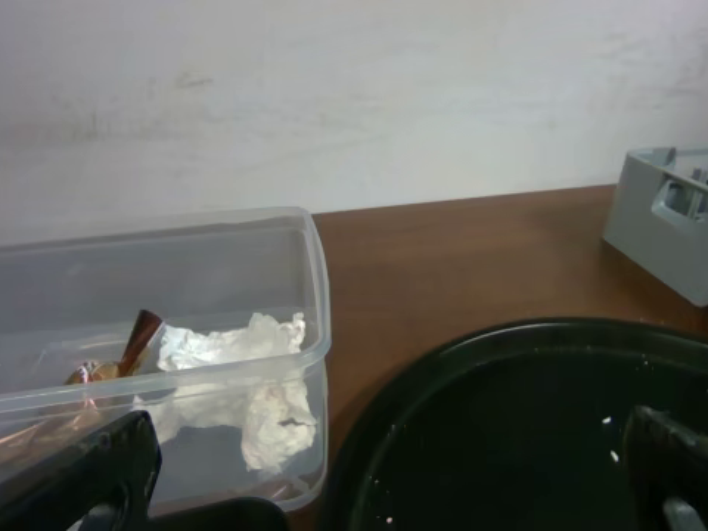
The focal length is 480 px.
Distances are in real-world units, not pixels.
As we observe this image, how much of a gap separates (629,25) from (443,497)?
63.1 centimetres

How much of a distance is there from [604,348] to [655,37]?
0.489m

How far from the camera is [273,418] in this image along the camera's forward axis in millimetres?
244

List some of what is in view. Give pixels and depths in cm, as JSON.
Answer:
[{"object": "tissue", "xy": [252, 375], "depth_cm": 22.2}, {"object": "wrapper", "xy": [134, 342], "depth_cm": 34.5}]

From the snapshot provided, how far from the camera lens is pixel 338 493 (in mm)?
263

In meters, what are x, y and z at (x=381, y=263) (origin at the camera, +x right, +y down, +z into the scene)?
(0.030, -0.002, 0.516)

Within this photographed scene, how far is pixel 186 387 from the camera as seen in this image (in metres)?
0.219

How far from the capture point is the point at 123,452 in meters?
0.088

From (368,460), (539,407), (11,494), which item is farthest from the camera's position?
(539,407)

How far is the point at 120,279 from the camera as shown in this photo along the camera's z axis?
15.30 inches

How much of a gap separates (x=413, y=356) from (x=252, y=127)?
0.345 metres

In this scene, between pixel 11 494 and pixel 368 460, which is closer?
pixel 11 494

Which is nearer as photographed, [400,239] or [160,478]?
[160,478]

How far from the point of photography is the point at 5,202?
566 millimetres

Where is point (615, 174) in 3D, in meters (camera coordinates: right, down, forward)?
(0.395, -0.137, 0.690)

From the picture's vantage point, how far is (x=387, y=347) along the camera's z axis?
39.5 cm

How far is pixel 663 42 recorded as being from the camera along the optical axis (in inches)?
24.01

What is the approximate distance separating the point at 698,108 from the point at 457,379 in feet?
2.049
